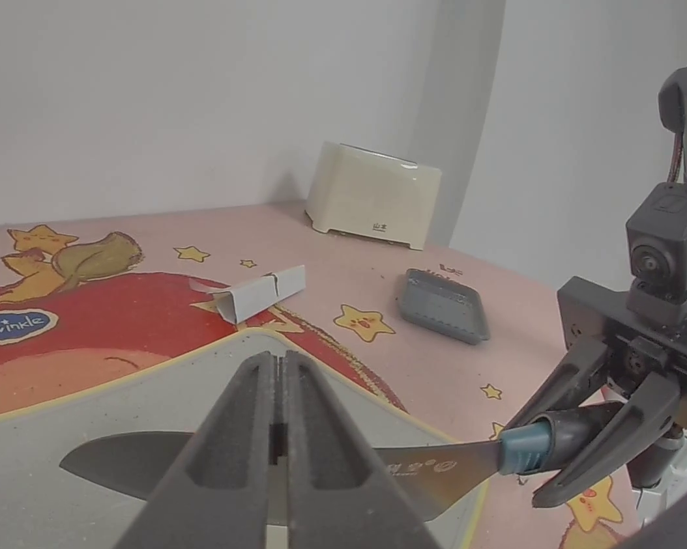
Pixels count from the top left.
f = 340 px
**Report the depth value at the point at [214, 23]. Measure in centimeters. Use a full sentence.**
The depth of the point at [214, 23] is 38 centimeters.

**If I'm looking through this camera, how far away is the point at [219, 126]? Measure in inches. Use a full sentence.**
Along the camera's viewing axis, the point at [219, 126] is 19 inches out.

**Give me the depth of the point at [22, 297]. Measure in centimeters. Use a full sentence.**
The point at [22, 297] lies at roughly 19 centimeters from the camera.

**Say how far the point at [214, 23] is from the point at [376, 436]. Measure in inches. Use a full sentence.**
The actual distance between the point at [214, 23] and the point at [376, 436] is close to 21 inches.

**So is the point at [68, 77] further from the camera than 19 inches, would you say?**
no

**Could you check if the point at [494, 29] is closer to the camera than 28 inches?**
no

